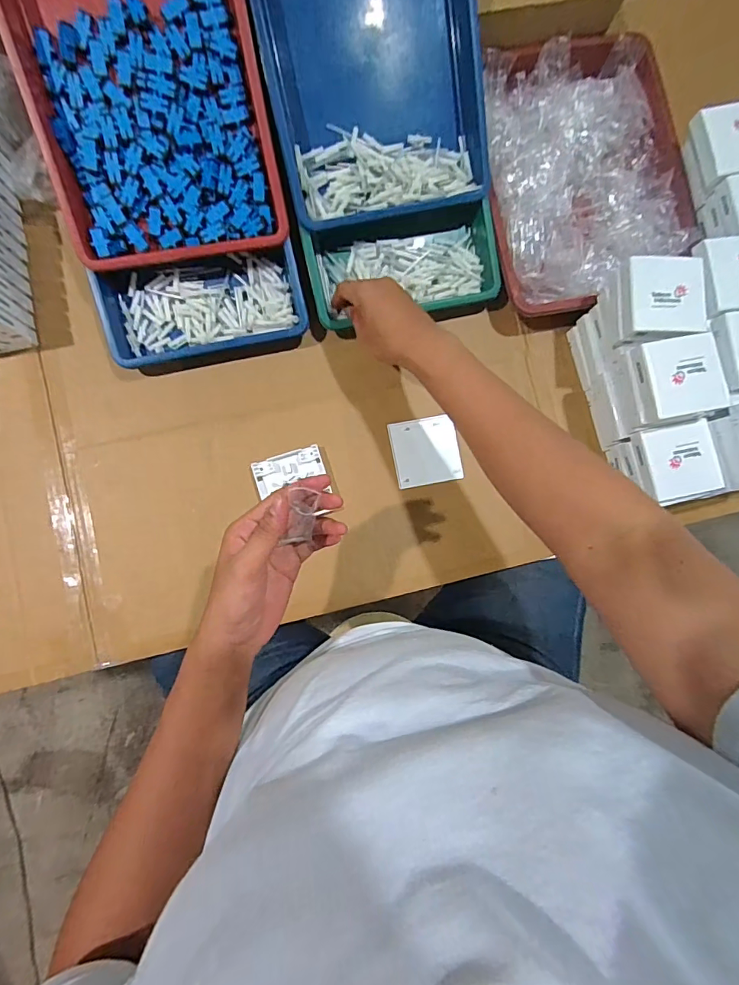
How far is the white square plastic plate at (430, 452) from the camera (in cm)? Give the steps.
Edge pixels: (419, 419), (431, 485)
True size ≈ 8.8 cm
Size in pixels = √((431 − 419)² + (485 − 419)²) = 67 px
Focal length ≈ 450 px
Depth = focal length × true size ÷ size in pixels = 450 × 8.8 ÷ 67 = 59.1 cm
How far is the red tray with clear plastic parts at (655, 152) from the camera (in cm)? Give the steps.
Edge pixels: (583, 37), (583, 311)
True size ≈ 36.2 cm
Size in pixels = 311 − 37 = 274 px
Depth = focal length × true size ÷ size in pixels = 450 × 36.2 ÷ 274 = 59.5 cm
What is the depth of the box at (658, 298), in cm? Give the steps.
Edge pixels: (620, 299), (706, 299)
True size ≈ 9.5 cm
Size in pixels = 706 − 620 = 86 px
Depth = focal length × true size ÷ size in pixels = 450 × 9.5 ÷ 86 = 49.7 cm
